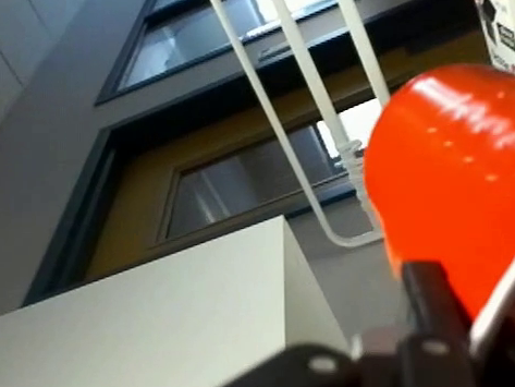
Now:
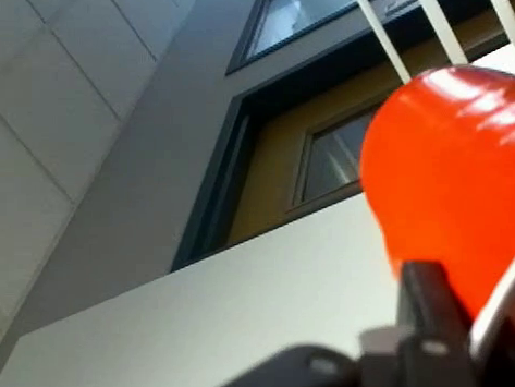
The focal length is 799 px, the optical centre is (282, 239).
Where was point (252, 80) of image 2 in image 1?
[121, 112]
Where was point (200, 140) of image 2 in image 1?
[64, 169]
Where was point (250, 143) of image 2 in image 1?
[116, 176]
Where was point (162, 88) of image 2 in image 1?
[27, 114]
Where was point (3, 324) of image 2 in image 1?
out of view
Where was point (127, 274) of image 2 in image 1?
out of view
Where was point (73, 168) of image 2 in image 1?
out of view
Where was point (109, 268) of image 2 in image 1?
out of view
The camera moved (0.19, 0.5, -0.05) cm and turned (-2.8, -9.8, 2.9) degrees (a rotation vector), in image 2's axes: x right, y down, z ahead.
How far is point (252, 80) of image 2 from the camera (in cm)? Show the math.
Match in image 1: (121, 112)
Lens distortion: small
With the camera's turn undone = (121, 112) rotated by (2.8, 9.8, -2.9) degrees = (252, 79)
Disparity in y = 79 − 80 = -1 px, too small to triangulate
Depth ≈ 401.6 cm
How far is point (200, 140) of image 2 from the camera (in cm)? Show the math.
Match in image 1: (64, 169)
Lens distortion: small
With the camera's turn undone = (64, 169) rotated by (2.8, 9.8, -2.9) degrees = (201, 140)
Disparity in x = 201 − 200 = 1 px, too small to triangulate
Depth ≈ 344.8 cm
